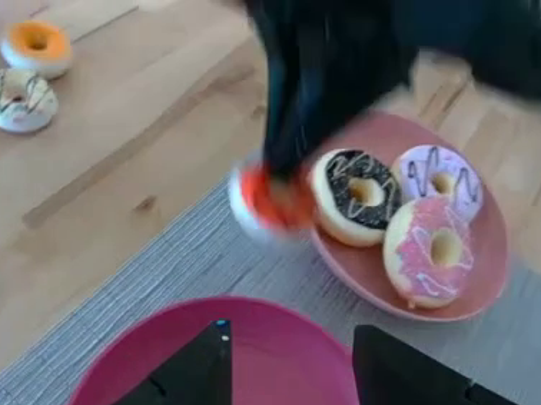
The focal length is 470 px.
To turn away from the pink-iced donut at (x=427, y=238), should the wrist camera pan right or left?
Left
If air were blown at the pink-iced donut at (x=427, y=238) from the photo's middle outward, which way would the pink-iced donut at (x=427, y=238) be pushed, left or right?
Right
